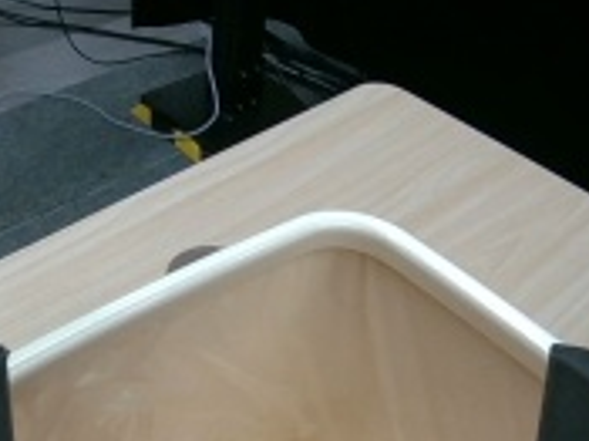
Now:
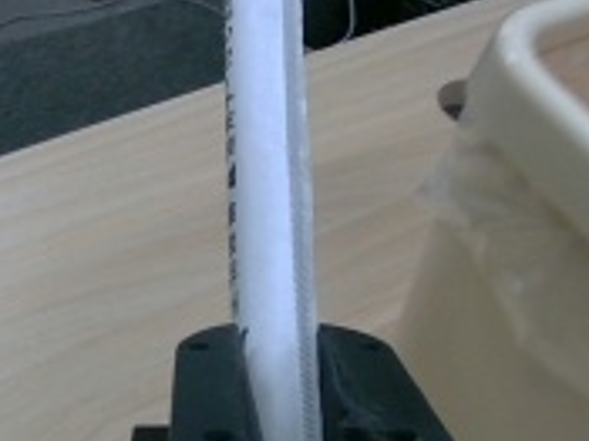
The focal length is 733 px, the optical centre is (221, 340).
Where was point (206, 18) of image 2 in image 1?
[78, 112]
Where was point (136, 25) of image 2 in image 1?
[7, 126]
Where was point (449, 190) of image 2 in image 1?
out of view
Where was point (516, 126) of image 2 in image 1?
out of view
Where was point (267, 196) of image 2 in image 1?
out of view
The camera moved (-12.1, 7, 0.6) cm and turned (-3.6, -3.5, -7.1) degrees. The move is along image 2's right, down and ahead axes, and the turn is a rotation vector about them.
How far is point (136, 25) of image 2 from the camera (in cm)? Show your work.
Same point in image 1: (7, 126)
Lens distortion: small
With the camera's turn undone = (7, 126) rotated by (3.6, 3.5, 7.1) degrees = (82, 56)
Shift in x = 82 - 136 = -54 px
Pixels from centre = 82 - 221 = -139 px
Depth = (focal length * move right - pixels from centre * move ahead) / shift = (733 * (-12.1) - (-139) * 0.6) / (-54) = (-8869.3 - (-83.4)) / (-54) = -8785.9 / (-54) = 162.7 cm
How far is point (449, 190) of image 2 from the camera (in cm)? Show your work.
Same point in image 1: out of view, so can't triangulate
Depth: about 19.5 cm
